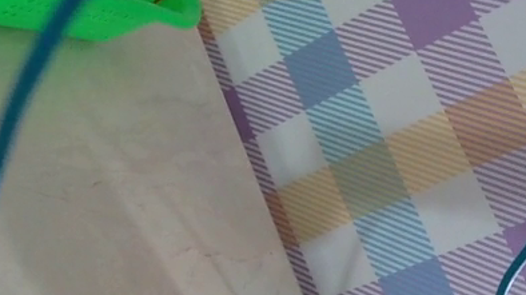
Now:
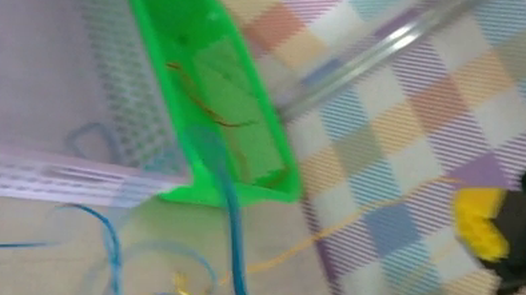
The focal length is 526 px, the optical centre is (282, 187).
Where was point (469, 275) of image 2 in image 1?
[418, 126]
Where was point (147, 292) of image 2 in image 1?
out of view
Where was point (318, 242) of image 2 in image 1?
[228, 92]
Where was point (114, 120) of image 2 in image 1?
out of view
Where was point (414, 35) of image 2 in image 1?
out of view
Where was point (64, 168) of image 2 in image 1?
out of view
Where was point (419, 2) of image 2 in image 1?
out of view
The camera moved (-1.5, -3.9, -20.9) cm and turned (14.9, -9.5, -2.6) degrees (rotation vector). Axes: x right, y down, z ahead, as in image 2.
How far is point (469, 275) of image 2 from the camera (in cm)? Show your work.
In image 1: (418, 126)
Lens distortion: small
With the camera's turn undone = (418, 126) rotated by (-14.9, 9.5, 2.6) degrees = (517, 273)
Parallax in x = 517 - 469 = 48 px
Pixels from centre = 517 - 282 = 235 px
Depth = (focal length * move right - pixels from centre * move ahead) / parallax = (526 * (-1.5) - 235 * (-20.9)) / 48 = (-789 - (-4911.5)) / 48 = 4122.5 / 48 = 85.9 cm
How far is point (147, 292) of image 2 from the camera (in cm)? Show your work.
In image 1: out of view, so can't triangulate
Depth ≈ 52.4 cm
